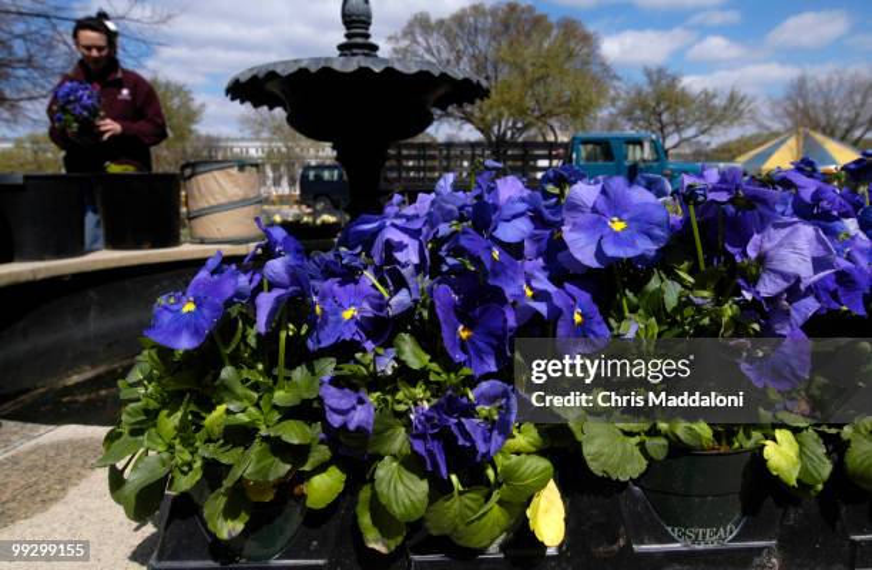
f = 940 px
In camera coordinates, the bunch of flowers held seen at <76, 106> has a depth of 4.90 m.
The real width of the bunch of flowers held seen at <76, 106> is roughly 0.25 m.
